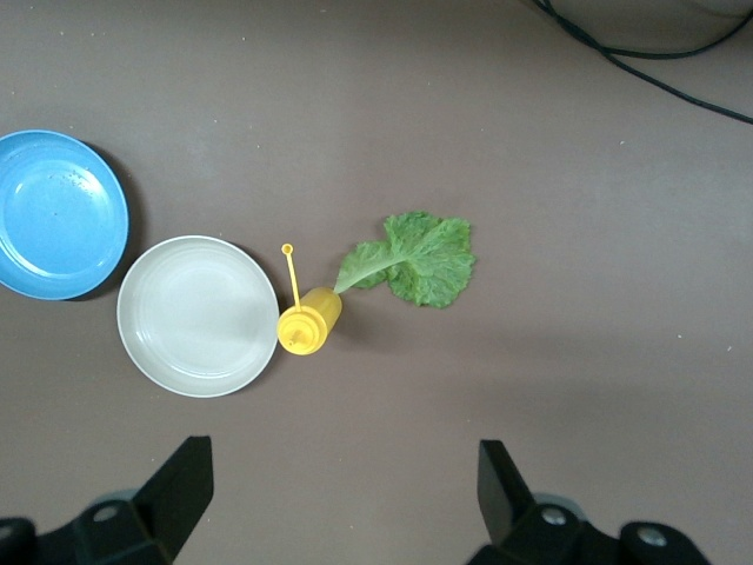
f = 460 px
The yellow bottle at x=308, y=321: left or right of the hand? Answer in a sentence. The yellow bottle at x=308, y=321 is positioned to the gripper's left.
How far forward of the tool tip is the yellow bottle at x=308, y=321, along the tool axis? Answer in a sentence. The gripper's remaining advance to be level with the yellow bottle at x=308, y=321 is 256 millimeters.
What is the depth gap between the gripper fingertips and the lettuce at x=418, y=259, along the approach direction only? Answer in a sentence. Only counting the approach direction, the lettuce at x=418, y=259 is forward of the fingertip plane by 380 millimeters.
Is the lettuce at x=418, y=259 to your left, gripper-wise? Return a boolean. False
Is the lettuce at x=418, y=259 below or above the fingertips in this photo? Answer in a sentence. In the photo, the lettuce at x=418, y=259 is above the fingertips.
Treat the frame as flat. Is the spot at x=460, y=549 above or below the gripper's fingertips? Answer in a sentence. The spot at x=460, y=549 appears below the gripper's fingertips in the frame.
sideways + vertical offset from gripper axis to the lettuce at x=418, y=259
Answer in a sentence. The sideways and vertical offset from the gripper's axis to the lettuce at x=418, y=259 is 60 millimeters to the right and 46 millimeters up.
